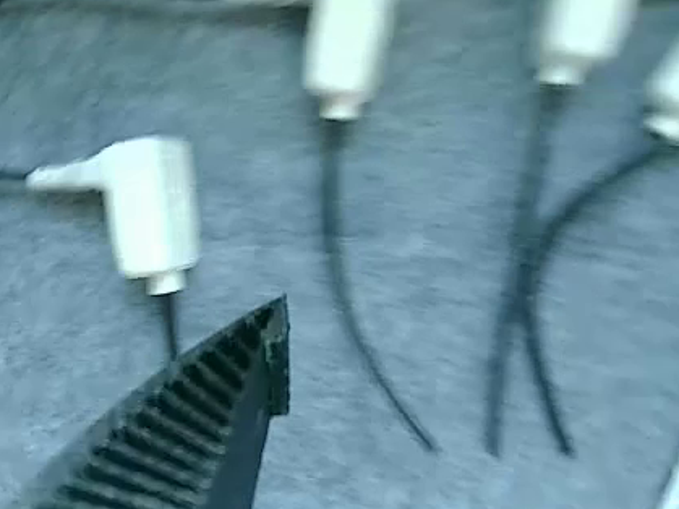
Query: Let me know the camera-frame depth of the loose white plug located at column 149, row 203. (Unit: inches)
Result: 10.2
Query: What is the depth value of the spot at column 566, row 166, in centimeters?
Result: 25.8
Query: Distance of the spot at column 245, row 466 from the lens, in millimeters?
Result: 102
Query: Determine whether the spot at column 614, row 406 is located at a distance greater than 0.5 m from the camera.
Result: No
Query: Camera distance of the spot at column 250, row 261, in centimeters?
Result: 28.2
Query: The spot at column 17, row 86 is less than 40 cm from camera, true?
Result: Yes
